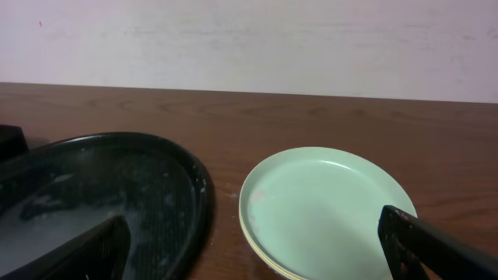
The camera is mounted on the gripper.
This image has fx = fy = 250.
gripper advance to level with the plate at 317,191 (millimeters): 191
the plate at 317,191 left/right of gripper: right
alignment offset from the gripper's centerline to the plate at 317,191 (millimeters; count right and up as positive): (87, -121)
